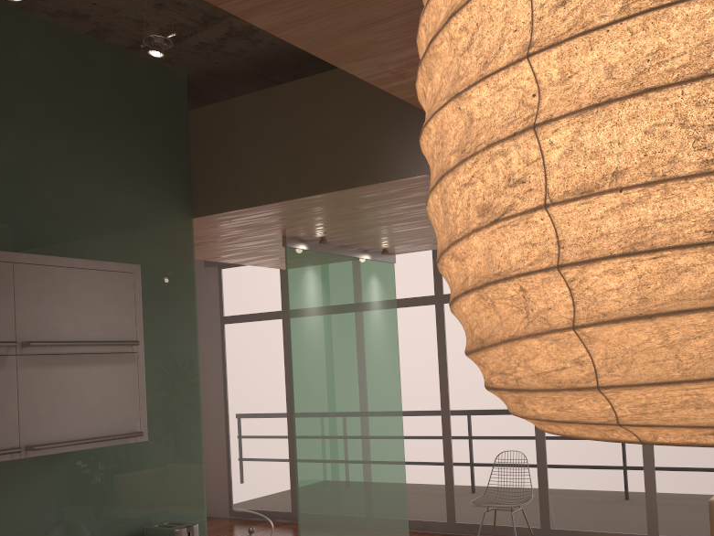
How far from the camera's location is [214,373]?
1009cm

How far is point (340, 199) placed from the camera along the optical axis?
4020mm

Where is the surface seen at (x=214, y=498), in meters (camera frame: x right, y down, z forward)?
(-1.79, 2.87, 9.96)

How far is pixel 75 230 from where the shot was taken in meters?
3.69

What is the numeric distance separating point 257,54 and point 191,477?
2173 mm

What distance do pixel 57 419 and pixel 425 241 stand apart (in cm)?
303

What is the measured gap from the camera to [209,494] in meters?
10.0

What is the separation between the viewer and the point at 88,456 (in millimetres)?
3581

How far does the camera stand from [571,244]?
1.08ft

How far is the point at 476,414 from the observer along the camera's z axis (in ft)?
26.6

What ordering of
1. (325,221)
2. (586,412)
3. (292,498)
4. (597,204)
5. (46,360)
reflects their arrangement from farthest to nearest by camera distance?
(292,498) > (325,221) > (46,360) > (586,412) > (597,204)

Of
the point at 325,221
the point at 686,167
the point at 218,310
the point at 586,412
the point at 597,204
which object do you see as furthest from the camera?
the point at 218,310

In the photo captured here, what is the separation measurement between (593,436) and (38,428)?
2939mm

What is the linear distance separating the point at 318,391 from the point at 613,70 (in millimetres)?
4907

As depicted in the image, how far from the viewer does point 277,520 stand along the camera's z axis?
939 cm

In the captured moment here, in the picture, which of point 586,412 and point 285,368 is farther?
point 285,368

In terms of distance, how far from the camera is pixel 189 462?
4.08m

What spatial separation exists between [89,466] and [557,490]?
5224 millimetres

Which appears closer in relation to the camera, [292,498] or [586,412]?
[586,412]

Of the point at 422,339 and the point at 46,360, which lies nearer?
the point at 46,360

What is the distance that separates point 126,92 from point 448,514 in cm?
573

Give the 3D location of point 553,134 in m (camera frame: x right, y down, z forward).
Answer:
(0.08, -0.05, 0.33)

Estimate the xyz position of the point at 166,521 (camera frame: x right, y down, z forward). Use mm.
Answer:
(-914, 1217, 3817)
